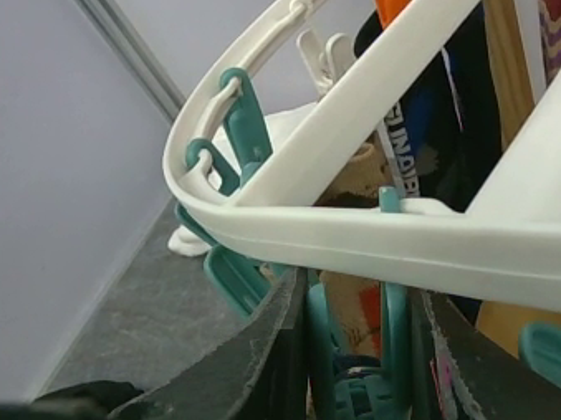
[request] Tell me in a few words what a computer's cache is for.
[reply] Fast access to frequently used data
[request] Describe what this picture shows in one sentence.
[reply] A close-up of a white plastic frame with teal clips on it, with dark gripper fingers at the bottom and assorted clutter behind.
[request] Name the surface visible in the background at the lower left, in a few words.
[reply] A grey floor
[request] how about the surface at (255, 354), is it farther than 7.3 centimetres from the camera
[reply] yes
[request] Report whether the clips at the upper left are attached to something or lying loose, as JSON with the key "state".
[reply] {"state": "attached"}
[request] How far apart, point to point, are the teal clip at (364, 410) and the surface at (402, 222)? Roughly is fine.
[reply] 4 centimetres
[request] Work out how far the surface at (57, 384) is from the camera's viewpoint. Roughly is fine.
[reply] 79 centimetres
